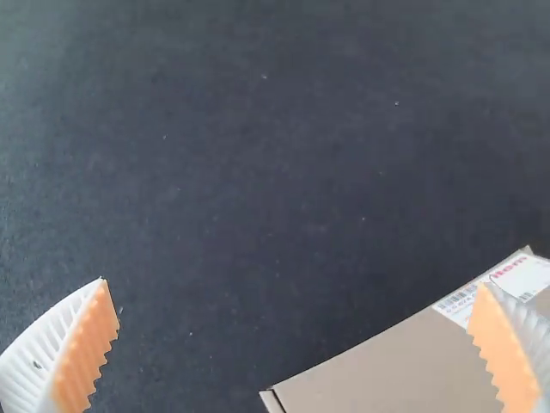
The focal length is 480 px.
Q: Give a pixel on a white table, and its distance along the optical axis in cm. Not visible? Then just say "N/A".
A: N/A
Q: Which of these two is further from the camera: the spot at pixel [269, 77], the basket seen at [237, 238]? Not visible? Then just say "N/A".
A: N/A
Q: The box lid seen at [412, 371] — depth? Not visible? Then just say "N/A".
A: 22.6 centimeters
